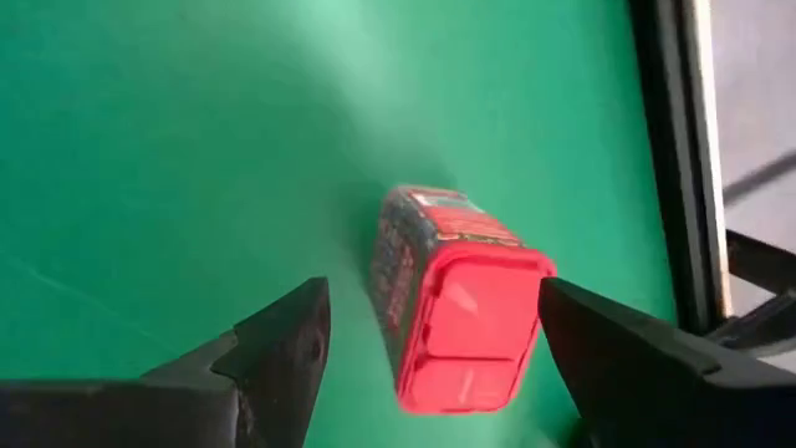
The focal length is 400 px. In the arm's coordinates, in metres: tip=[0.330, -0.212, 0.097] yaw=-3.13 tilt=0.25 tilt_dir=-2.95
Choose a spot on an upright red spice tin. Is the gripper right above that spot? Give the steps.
Upright red spice tin: at (454, 295)
Going straight down, the gripper lands at: (420, 264)
Error right in the picture ≈ 0.009 m
Error up in the picture ≈ -0.008 m
Picture right, in the arm's axes = (cos(yaw), sin(yaw)) = (cos(-3.13), sin(-3.13)) = (-1.000, -0.012)
Picture up, in the arm's axes = (-sin(yaw), cos(yaw)) = (0.012, -1.000)
Move = error right × picture right + error up × picture up = 0.009 × (-1.000, -0.012) + (-0.008) × (0.012, -1.000) = (-0.009, 0.008) m
New position = tip + move = (0.330, -0.212) + (-0.009, 0.008) = (0.321, -0.204) m
Length of the move = √((-0.009)² + 0.008²) = 0.012 m
Lined up (within 0.02 m)? 0.012 < 0.02, so yes
